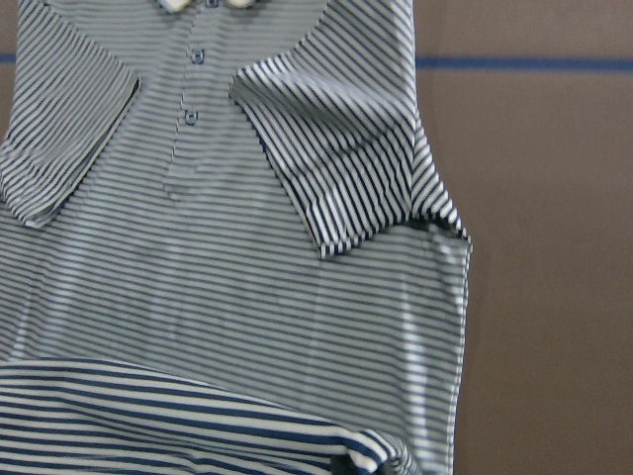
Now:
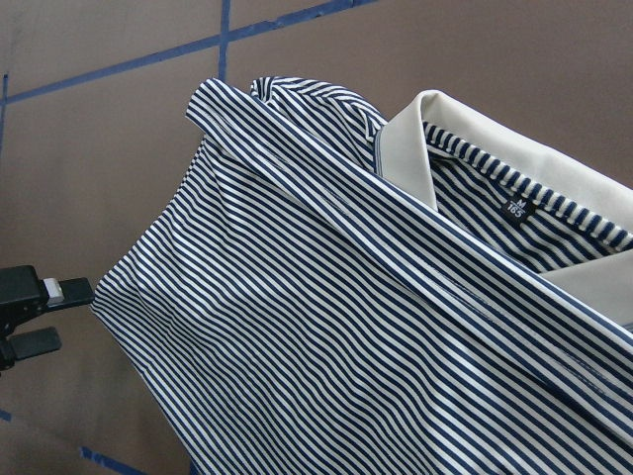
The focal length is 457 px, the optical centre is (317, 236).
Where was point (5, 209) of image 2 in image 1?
out of view
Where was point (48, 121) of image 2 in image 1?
out of view
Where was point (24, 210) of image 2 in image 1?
out of view
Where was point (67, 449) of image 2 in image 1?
out of view
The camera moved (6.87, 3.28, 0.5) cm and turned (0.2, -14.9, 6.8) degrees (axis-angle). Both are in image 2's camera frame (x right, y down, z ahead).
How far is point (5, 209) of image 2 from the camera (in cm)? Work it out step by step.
In image 1: out of view, so can't triangulate
Depth ≈ 56.5 cm
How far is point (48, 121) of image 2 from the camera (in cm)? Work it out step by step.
In image 1: out of view, so can't triangulate
Depth ≈ 53.0 cm
